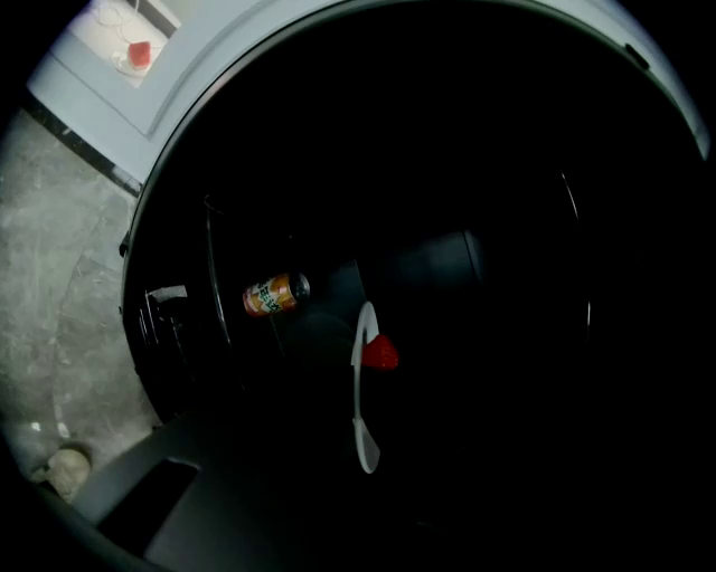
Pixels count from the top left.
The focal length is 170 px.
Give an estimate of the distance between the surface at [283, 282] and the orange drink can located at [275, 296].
2.7 centimetres
